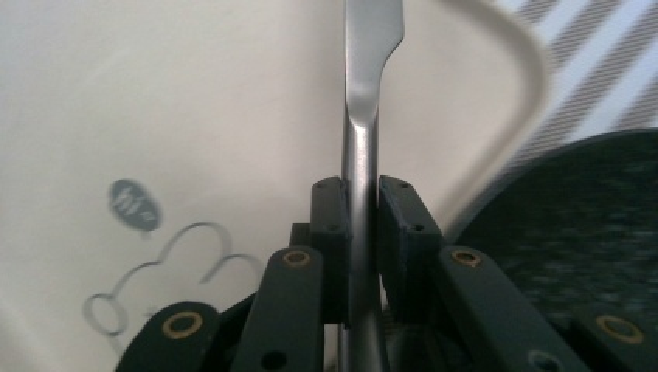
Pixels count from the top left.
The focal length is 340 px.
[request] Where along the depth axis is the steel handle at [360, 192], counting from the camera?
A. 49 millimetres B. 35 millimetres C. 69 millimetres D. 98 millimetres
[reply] D. 98 millimetres
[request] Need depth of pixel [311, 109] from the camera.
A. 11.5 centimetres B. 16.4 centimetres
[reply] B. 16.4 centimetres
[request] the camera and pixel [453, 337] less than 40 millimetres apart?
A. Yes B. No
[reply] B. No
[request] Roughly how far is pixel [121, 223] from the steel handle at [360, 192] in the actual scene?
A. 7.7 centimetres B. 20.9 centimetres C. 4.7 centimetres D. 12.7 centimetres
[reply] D. 12.7 centimetres
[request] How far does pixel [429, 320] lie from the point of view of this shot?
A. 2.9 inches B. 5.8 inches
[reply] A. 2.9 inches
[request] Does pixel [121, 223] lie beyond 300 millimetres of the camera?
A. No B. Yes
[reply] A. No
